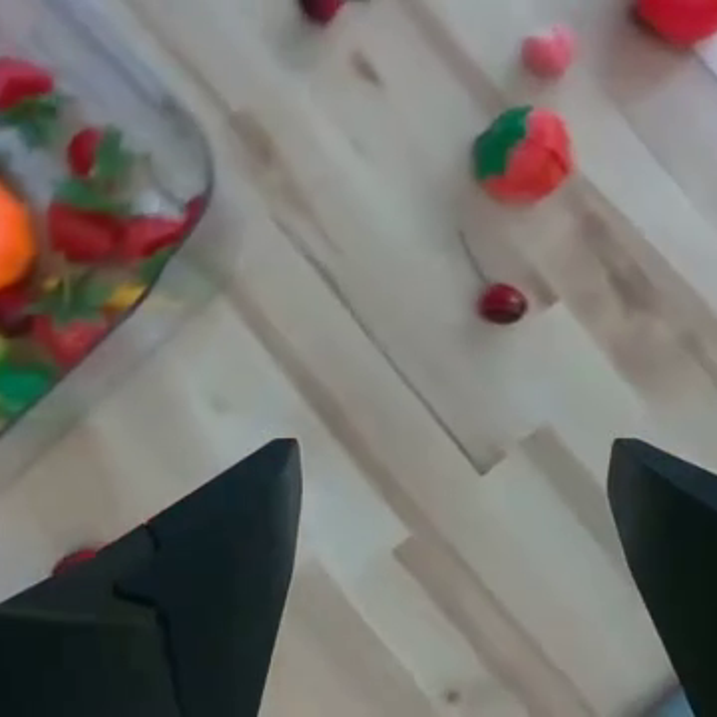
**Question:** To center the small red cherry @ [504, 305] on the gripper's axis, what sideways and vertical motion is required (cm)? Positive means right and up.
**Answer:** (3.5, -3.2)

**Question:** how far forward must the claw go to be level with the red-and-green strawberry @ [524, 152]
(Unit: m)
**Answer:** 0.211

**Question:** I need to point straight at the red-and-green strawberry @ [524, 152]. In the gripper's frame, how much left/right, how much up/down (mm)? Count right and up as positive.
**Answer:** (41, 39)

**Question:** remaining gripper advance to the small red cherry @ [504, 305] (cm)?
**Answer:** 20.5

